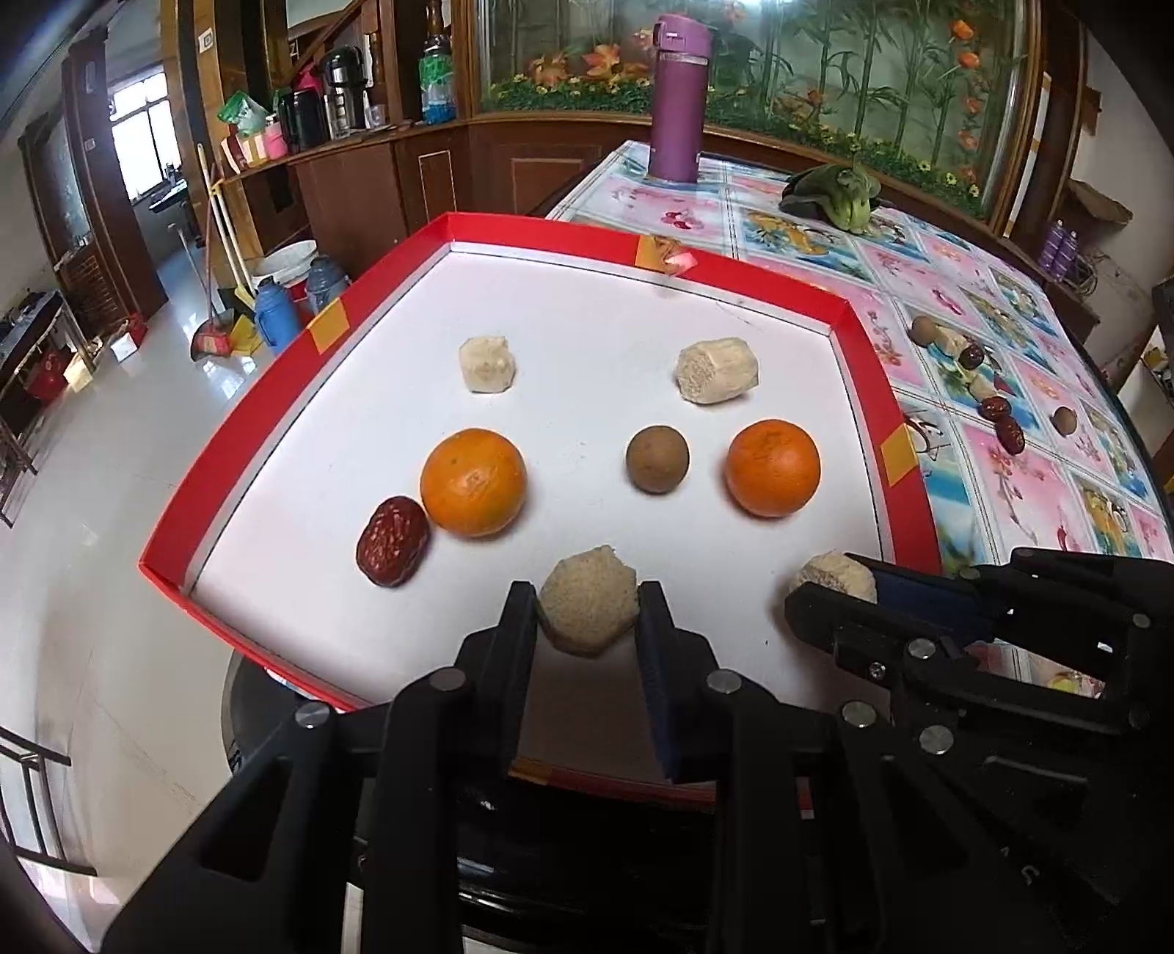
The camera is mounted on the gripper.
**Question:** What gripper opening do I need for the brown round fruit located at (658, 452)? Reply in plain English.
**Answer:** Close to 0.8 inches.

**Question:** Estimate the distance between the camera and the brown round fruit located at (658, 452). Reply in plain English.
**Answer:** The depth is 5.6 inches.

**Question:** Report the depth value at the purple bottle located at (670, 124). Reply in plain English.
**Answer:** Close to 15.5 inches.

